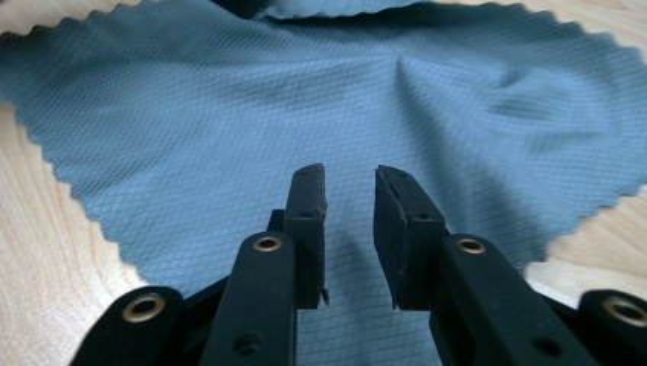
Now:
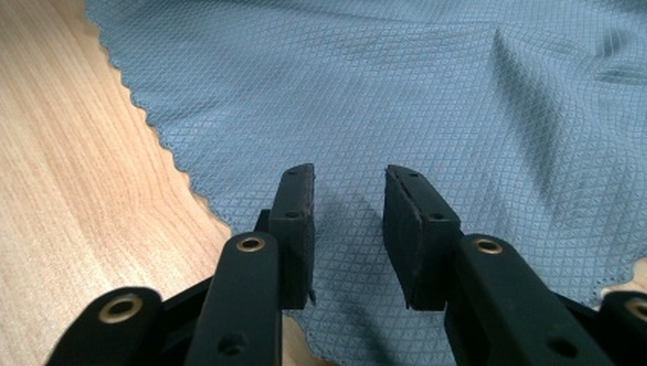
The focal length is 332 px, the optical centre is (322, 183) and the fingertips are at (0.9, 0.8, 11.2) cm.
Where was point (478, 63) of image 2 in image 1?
[385, 90]
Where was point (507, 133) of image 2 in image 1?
[414, 157]
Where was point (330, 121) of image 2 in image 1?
[250, 169]
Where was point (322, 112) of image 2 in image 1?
[243, 161]
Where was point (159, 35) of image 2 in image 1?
[77, 104]
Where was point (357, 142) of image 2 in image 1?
[277, 187]
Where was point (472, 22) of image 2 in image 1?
[374, 52]
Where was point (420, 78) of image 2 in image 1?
[332, 113]
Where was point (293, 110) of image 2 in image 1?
[215, 163]
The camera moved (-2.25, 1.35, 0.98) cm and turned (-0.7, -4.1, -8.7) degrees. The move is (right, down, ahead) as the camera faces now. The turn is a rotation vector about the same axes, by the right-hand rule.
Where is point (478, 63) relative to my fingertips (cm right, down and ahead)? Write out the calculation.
Same point in image 1: (385, 90)
Lens distortion: small
Without the rotation = (385, 90) rotated by (0.7, 4.1, 8.7) degrees = (424, 97)
Shift in x = 424 - 478 = -54 px
Pixels from centre = 424 - 322 = 102 px
Depth = (focal length * move right - pixels from centre * move ahead) / shift = (332 * (-2.25) - 102 * 0.98) / (-54) = (-747 - 99.96) / (-54) = -846.96 / (-54) = 15.7 cm
Right of the camera: about 7.5 cm
Down from the camera: about -5.8 cm
From the fingertips = (right, down, depth) - fingertips = (7.5, -5.8, 15.7) - (0.9, 0.8, 11.2) = (6.6, -6.6, 4.5) cm
Between the fingers? no
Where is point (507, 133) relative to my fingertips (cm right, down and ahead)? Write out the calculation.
Same point in image 1: (414, 157)
Lens distortion: small
Without the rotation = (414, 157) rotated by (0.7, 4.1, 8.7) degrees = (443, 169)
Shift in x = 443 - 507 = -64 px
Pixels from centre = 443 - 322 = 121 px
Depth = (focal length * move right - pixels from centre * move ahead) / shift = (332 * (-2.25) - 121 * 0.98) / (-64) = (-747 - 118.58) / (-64) = -865.58 / (-64) = 13.5 cm
Right of the camera = (x - centre x) * depth / focal length = (507 - 322) * 13.5 / 332 = 7.5 cm
Down from the camera = (y - centre y) * depth / focal length = (133 - 183) * 13.5 / 332 = -2.0 cm
From the fingertips = (right, down, depth) - fingertips = (7.5, -2.0, 13.5) - (0.9, 0.8, 11.2) = (6.6, -2.8, 2.3) cm
Between the fingers? no
